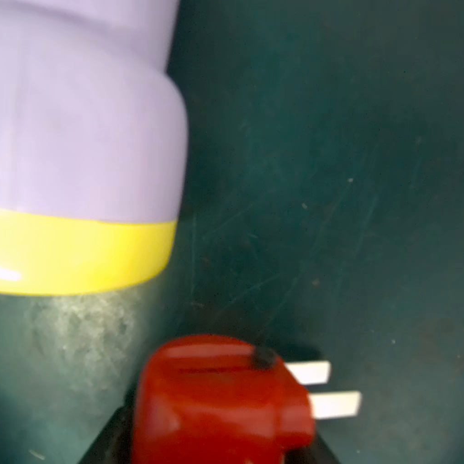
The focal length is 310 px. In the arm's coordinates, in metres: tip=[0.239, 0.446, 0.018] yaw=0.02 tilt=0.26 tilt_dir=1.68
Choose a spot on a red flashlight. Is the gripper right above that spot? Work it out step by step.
Red flashlight: pixel (209, 432)
Where the gripper would land: (204, 425)
Error right in the image ≈ 0.001 m
Error up in the image ≈ 0.020 m (measured in the arm's xy plane; from this camera angle, the point appears below the landing spot)
Image right, in the arm's axes = (cos(yaw), sin(yaw)) = (cos(0.02), sin(0.02)) = (1.000, 0.020)
Image up, in the arm's axes = (-sin(yaw), cos(yaw)) = (-0.020, 1.000)
Move = error right × image right + error up × image up = 0.001 × (1.000, 0.020) + 0.020 × (-0.020, 1.000) = (0.001, 0.020) m
New position = tip + move = (0.239, 0.446) + (0.001, 0.020) = (0.240, 0.466) m
Length of the move = √(0.001² + 0.020²) = 0.02002 m
Lined up (within 0.02 m)? 0.02002 ≥ 0.02, so no
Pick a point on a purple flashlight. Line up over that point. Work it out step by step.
Purple flashlight: pixel (29, 124)
Where the gripper would land: (204, 425)
Error right in the image ≈ -0.024 m
Error up in the image ≈ 0.076 m
Image right, in the arm's axes = (cos(yaw), sin(yaw)) = (cos(0.02), sin(0.02)) = (1.000, 0.020)
Image up, in the arm's axes = (-sin(yaw), cos(yaw)) = (-0.020, 1.000)
Move = error right × image right + error up × image up = -0.024 × (1.000, 0.020) + 0.076 × (-0.020, 1.000) = (-0.026, 0.076) m
New position = tip + move = (0.239, 0.446) + (-0.026, 0.076) = (0.213, 0.522) m
Length of the move = √((-0.026)² + 0.076²) = 0.080 m
Lined up already (within 0.02 m)? 0.080 ≥ 0.02, so no
